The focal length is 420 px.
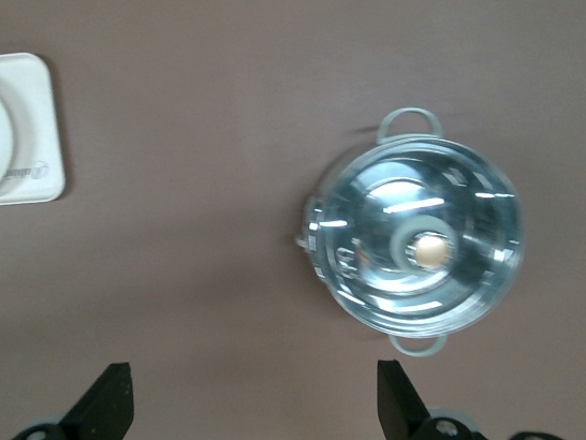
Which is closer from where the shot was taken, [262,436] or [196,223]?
[196,223]

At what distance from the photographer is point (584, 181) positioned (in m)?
0.602

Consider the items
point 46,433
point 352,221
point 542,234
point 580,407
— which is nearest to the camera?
point 46,433

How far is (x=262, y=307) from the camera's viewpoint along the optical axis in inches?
25.55

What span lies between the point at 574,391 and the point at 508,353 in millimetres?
121

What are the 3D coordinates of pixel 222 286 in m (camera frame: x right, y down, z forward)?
(-0.110, 0.103, 0.645)

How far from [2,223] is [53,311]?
0.161 m

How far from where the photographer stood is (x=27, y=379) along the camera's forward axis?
2.237 feet

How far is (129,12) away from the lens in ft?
1.922

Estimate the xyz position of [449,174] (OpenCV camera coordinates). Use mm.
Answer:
(216, -63, 579)

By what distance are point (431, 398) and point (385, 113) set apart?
45.1 cm

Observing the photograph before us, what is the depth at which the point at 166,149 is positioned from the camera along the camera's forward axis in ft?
2.017

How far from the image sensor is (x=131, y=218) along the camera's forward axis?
633 millimetres

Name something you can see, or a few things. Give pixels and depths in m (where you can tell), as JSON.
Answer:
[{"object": "tray", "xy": [37, 119], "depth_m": 0.609}, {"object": "glass lid", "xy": [420, 247]}]

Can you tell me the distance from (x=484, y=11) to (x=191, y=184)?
0.479 m

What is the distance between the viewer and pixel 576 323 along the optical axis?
0.636m

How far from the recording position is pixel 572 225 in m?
0.613
